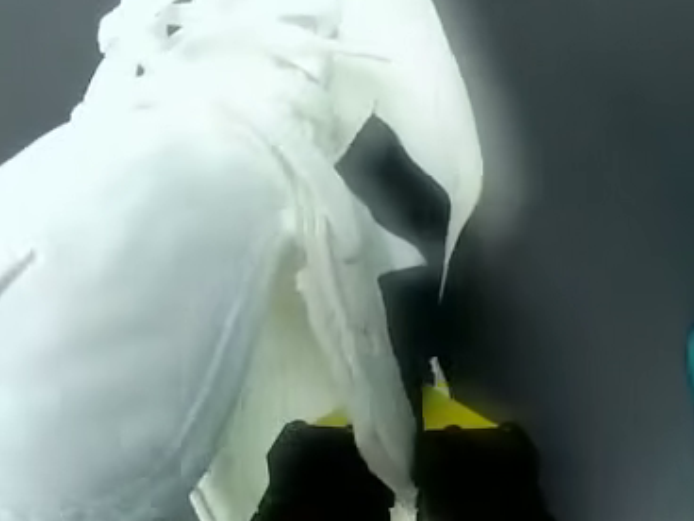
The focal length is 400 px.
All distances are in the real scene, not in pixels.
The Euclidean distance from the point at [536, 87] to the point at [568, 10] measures 5.1 cm.
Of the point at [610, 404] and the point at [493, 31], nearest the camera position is the point at [493, 31].
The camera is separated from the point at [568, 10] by 14.8 cm.
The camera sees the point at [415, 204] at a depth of 17.2 cm.
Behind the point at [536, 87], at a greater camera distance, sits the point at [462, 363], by 2.7 cm.
